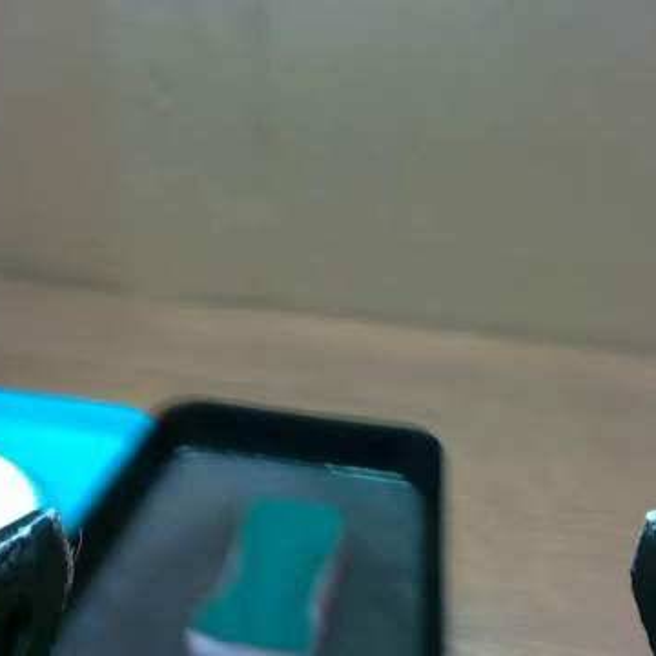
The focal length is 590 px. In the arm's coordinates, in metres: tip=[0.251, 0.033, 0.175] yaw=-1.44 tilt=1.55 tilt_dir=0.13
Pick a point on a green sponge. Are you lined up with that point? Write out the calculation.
Green sponge: pixel (263, 616)
Spot straight below the gripper: below the image
Offset right in the image ≈ -0.028 m
Offset up in the image ≈ 0.108 m
Image right, in the arm's axes = (cos(yaw), sin(yaw)) = (cos(-1.44), sin(-1.44)) = (0.130, -0.991)
Image up, in the arm's axes = (-sin(yaw), cos(yaw)) = (0.991, 0.130)
Move = offset right * image right + offset up * image up = -0.028 * (0.130, -0.991) + 0.108 * (0.991, 0.130) = (0.103, 0.042) m
Target = tip + move = (0.251, 0.033) + (0.103, 0.042) = (0.354, 0.075) m
Length of the move = sqrt(0.103^2 + 0.042^2) = 0.111 m
Lined up (within 0.02 m)? 0.111 >= 0.02, so no
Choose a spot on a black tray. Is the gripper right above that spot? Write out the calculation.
Black tray: pixel (221, 454)
Spot straight below the gripper: below the image
Offset right in the image ≈ -0.077 m
Offset up in the image ≈ 0.256 m
Image right, in the arm's axes = (cos(yaw), sin(yaw)) = (cos(-1.44), sin(-1.44)) = (0.130, -0.991)
Image up, in the arm's axes = (-sin(yaw), cos(yaw)) = (0.991, 0.130)
Move = offset right * image right + offset up * image up = -0.077 * (0.130, -0.991) + 0.256 * (0.991, 0.130) = (0.244, 0.110) m
Target = tip + move = (0.251, 0.033) + (0.244, 0.110) = (0.495, 0.143) m
Length of the move = sqrt(0.244^2 + 0.110^2) = 0.268 m
Lined up (within 0.02 m)? 0.268 >= 0.02, so no
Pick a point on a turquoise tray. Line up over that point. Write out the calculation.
Turquoise tray: pixel (68, 438)
Spot straight below the gripper: below the image
Offset right in the image ≈ -0.186 m
Offset up in the image ≈ 0.265 m
Image right, in the arm's axes = (cos(yaw), sin(yaw)) = (cos(-1.44), sin(-1.44)) = (0.130, -0.991)
Image up, in the arm's axes = (-sin(yaw), cos(yaw)) = (0.991, 0.130)
Move = offset right * image right + offset up * image up = -0.186 * (0.130, -0.991) + 0.265 * (0.991, 0.130) = (0.238, 0.219) m
Target = tip + move = (0.251, 0.033) + (0.238, 0.219) = (0.489, 0.252) m
Length of the move = sqrt(0.238^2 + 0.219^2) = 0.323 m
Already lined up (within 0.02 m)? 0.323 >= 0.02, so no
